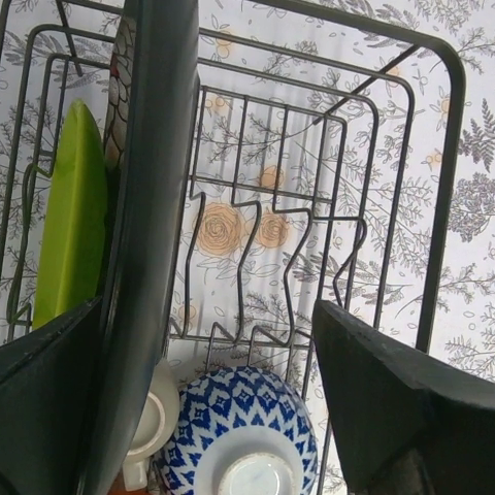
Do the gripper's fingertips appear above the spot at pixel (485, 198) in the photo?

no

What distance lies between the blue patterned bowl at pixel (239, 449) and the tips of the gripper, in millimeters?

151 mm

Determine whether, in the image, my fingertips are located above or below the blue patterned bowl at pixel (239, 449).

above

